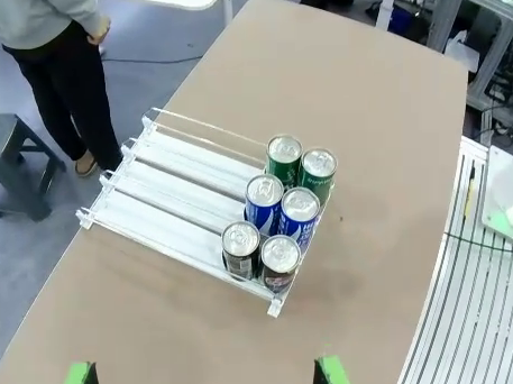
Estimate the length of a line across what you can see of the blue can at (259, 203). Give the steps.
Physical size ≈ 4.6 cm
Edge pixels: (246, 201), (279, 207)
Apparent size = √((279 - 246)² + (207 - 201)²) = 34 px
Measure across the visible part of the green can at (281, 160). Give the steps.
Physical size ≈ 4.8 cm
Edge pixels: (267, 157), (300, 164)
Apparent size = √((300 - 267)² + (164 - 157)²) = 34 px
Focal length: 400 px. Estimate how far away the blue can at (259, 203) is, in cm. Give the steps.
Depth = focal length × physical size / apparent size = 400 × 4.6 / 34 = 54.1 cm
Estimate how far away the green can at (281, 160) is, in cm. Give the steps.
Depth = focal length × physical size / apparent size = 400 × 4.8 / 34 = 56.5 cm
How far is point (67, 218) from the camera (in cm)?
174.1
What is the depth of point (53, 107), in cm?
141.7
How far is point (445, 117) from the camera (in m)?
0.739
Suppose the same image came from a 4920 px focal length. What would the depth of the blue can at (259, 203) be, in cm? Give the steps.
Depth = focal length × physical size / apparent size = 4920 × 4.6 / 34 = 665.6 cm
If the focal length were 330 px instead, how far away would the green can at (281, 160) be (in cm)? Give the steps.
Depth = focal length × physical size / apparent size = 330 × 4.8 / 34 = 46.6 cm
